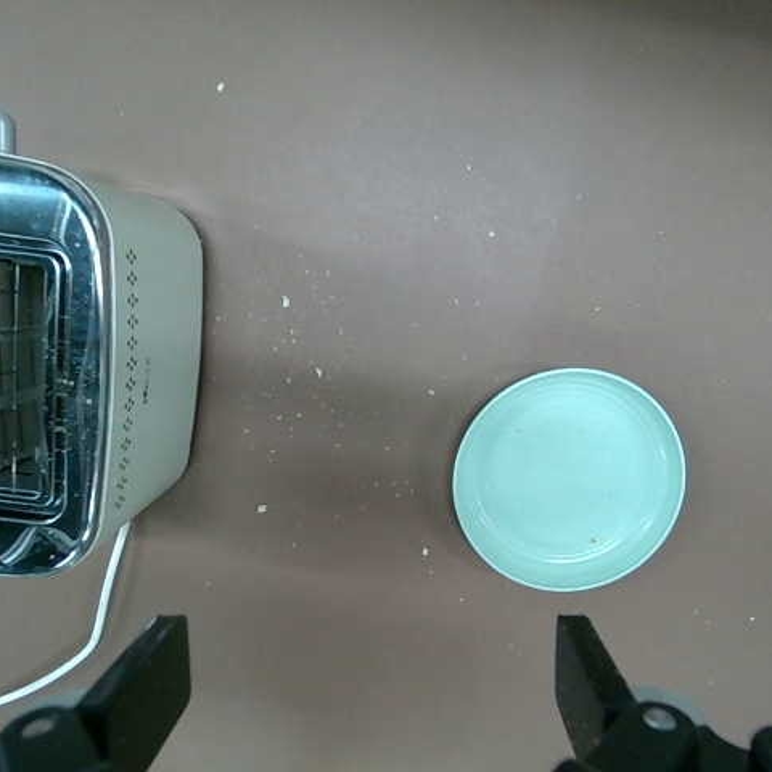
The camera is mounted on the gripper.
Operator: In the camera's frame, with x right, y down, z forward, what is the (x, y, z) position of the toaster in cm?
Robot: (-18.8, -6.7, 34.3)
